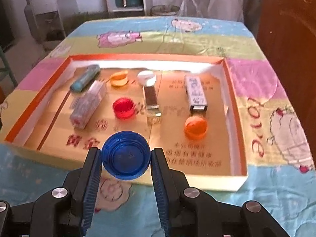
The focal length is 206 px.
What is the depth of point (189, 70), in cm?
35.3
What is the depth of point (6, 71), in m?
1.553
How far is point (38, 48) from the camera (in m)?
2.199
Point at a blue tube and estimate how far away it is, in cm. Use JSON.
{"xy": [84, 79], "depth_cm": 35.4}
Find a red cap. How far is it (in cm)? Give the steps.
Pixel: (124, 108)
Edge pixels: (122, 97), (127, 119)
Size in the image = √((127 - 122)² + (119 - 97)²) = 23 px
Actual size ≈ 3.3 cm
Depth = focal length · actual size / size in the image = 206 · 3.3 / 23 = 29.6 cm
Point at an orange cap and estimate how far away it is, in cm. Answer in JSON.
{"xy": [196, 127], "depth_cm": 24.8}
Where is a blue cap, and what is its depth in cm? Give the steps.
Pixel: (127, 155)
Edge pixels: (126, 130), (126, 180)
Size in the image = 180 - 130 = 50 px
Actual size ≈ 3.1 cm
Depth = focal length · actual size / size in the image = 206 · 3.1 / 50 = 12.8 cm
